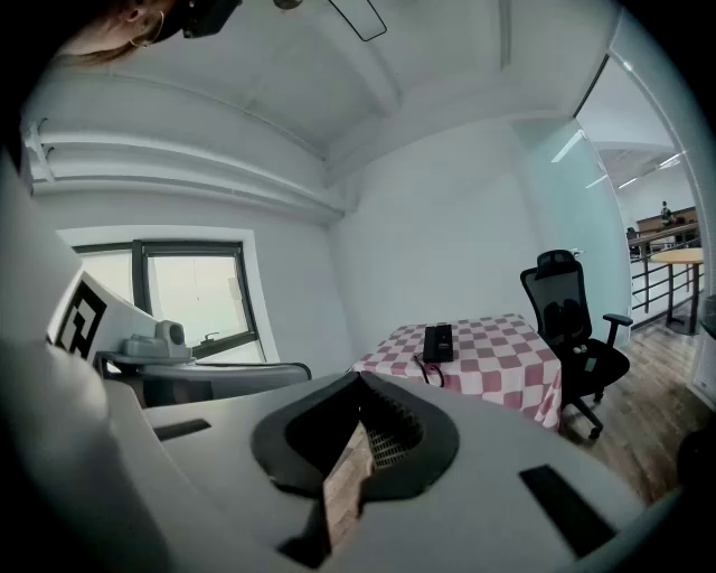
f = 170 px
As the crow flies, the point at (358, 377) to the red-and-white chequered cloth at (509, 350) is 624 mm.
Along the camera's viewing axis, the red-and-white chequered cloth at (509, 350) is 437 mm out.
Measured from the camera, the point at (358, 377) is 100 mm away.
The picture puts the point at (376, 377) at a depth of 100 mm.
